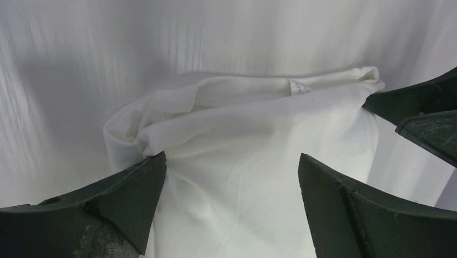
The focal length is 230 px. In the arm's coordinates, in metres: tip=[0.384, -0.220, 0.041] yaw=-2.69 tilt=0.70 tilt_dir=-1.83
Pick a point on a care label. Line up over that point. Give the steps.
Care label: at (299, 88)
Spot straight below the gripper: (217, 146)
Gap right in the picture ≈ 0.074 m
Gap up in the picture ≈ 0.034 m
Picture right, in the arm's axes = (cos(yaw), sin(yaw)) = (cos(-2.69), sin(-2.69)) = (-0.900, -0.436)
Picture up, in the arm's axes = (-sin(yaw), cos(yaw)) = (0.436, -0.900)
Move = gap right × picture right + gap up × picture up = 0.074 × (-0.900, -0.436) + 0.034 × (0.436, -0.900) = (-0.052, -0.063) m
Goal = tip + move = (0.384, -0.220) + (-0.052, -0.063) = (0.332, -0.283) m
Length of the move = √((-0.052)² + (-0.063)²) = 0.082 m
Lined up before moving (within 0.02 m)? 0.082 ≥ 0.02, so no
